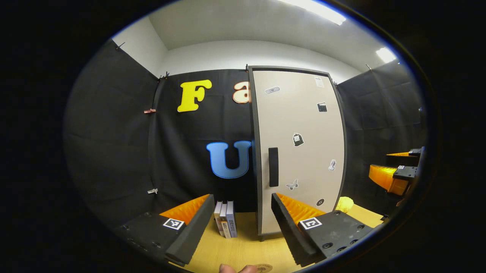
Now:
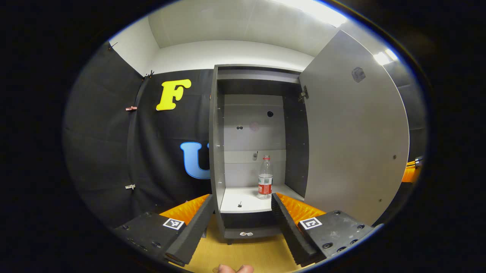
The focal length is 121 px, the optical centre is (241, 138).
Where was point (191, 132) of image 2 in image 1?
[217, 133]
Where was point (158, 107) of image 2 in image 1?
[179, 109]
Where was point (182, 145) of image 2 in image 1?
[208, 146]
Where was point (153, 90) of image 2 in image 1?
[172, 91]
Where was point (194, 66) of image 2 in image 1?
[211, 67]
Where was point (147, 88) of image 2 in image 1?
[165, 89]
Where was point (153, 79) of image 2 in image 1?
[170, 81]
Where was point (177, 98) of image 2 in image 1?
[199, 98]
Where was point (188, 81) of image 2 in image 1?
[208, 81]
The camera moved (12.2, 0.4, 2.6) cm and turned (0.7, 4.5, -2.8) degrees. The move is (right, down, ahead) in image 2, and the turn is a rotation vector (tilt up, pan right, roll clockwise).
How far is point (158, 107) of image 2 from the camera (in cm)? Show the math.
Same point in image 1: (179, 109)
Lens distortion: too large to triangulate
Estimated depth ≈ 78.2 cm
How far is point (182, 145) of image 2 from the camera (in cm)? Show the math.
Same point in image 1: (208, 146)
Lens distortion: too large to triangulate
Estimated depth ≈ 79.8 cm
